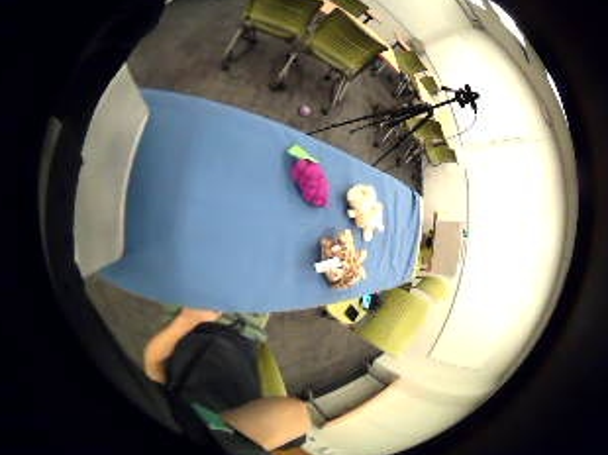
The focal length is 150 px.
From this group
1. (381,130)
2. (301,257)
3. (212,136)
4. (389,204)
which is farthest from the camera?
(381,130)

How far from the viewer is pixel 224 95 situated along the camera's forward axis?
2.455 feet

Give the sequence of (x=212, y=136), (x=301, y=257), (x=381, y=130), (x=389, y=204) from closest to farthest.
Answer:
1. (x=212, y=136)
2. (x=301, y=257)
3. (x=389, y=204)
4. (x=381, y=130)

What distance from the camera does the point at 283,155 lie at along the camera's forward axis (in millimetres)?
320

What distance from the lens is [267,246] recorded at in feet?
1.046

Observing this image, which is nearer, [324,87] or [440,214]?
[324,87]

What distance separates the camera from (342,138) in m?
1.315

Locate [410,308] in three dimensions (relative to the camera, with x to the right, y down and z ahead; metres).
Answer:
(0.790, 0.623, 0.866)

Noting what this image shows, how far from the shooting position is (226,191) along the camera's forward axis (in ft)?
0.878

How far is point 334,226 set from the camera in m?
0.412

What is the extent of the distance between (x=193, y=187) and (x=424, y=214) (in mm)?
3254

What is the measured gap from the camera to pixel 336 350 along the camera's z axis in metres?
1.529

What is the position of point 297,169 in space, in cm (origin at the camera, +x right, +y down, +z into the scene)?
(-1.5, -12.7, 30.9)

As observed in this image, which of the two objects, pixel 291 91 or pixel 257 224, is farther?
pixel 291 91

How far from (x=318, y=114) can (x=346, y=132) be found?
14.15 inches

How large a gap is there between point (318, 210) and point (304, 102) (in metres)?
1.308

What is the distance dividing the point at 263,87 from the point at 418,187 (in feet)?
9.221

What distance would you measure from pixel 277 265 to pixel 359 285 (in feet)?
1.069

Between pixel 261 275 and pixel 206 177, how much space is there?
23.6cm

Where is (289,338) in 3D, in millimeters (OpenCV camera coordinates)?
(-142, 1079, 1237)

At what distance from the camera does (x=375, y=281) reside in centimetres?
54.1

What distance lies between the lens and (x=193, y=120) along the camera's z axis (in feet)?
0.694

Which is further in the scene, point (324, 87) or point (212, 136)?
point (324, 87)
